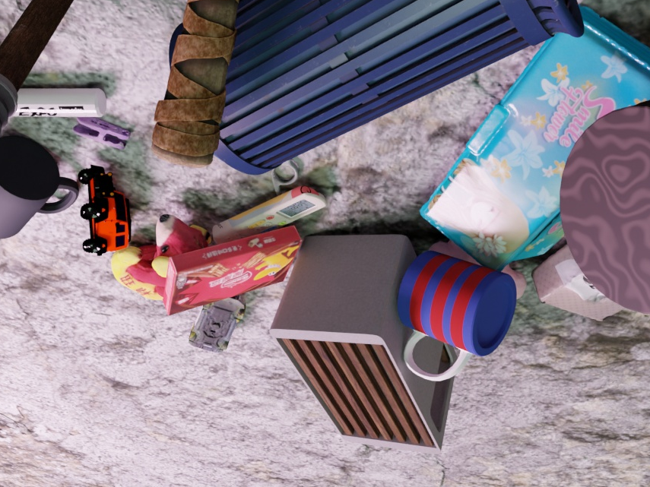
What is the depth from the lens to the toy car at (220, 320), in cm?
81.9
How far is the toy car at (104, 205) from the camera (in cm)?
69.1
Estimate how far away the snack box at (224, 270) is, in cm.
70.1
